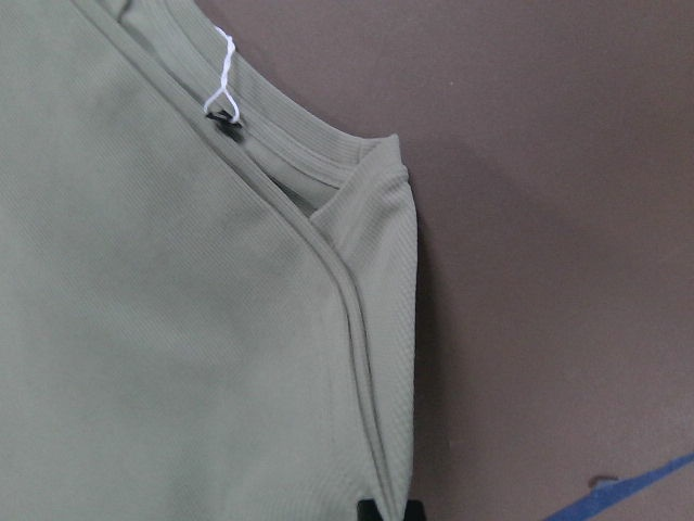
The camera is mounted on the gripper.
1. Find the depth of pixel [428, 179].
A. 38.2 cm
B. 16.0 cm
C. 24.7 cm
C. 24.7 cm
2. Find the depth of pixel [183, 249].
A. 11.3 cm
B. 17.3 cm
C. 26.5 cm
C. 26.5 cm
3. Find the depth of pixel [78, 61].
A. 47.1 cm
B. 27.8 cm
B. 27.8 cm
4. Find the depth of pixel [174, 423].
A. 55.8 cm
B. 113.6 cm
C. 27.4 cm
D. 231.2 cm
C. 27.4 cm
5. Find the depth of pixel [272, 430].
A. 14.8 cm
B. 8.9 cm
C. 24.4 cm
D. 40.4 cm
C. 24.4 cm
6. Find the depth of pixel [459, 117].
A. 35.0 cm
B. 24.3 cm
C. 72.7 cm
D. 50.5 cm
B. 24.3 cm
